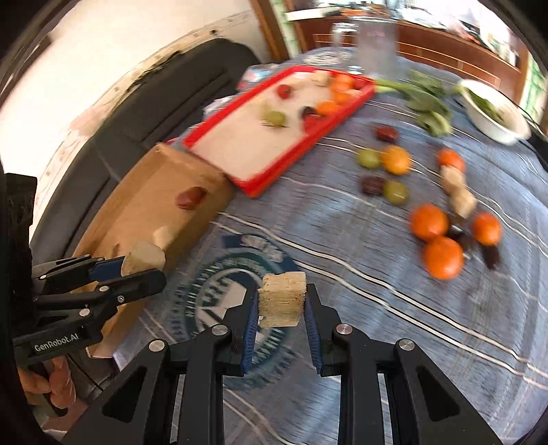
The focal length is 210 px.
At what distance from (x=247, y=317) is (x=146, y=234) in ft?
0.812

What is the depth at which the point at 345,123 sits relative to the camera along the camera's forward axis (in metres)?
0.260

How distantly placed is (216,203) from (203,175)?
6.2 cm

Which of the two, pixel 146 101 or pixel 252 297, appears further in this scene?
pixel 146 101

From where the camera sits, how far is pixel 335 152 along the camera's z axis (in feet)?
0.788

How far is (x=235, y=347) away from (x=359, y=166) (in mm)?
221

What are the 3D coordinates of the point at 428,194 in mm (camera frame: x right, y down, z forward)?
(160, -43, 181)

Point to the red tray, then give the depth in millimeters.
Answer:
[328,128], 246 millimeters

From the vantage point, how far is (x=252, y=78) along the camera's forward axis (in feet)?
2.582

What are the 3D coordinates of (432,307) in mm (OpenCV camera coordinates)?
(132, 62, 139)

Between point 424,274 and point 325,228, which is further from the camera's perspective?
point 325,228

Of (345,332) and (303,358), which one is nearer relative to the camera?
(345,332)

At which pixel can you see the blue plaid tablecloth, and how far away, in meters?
[360,308], 0.158 meters

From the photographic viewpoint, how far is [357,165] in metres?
0.223

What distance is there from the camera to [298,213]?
0.216 m

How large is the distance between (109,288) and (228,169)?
0.732 feet

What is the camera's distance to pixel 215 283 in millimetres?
208

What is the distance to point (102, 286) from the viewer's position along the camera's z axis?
95mm

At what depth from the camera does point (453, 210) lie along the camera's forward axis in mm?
156
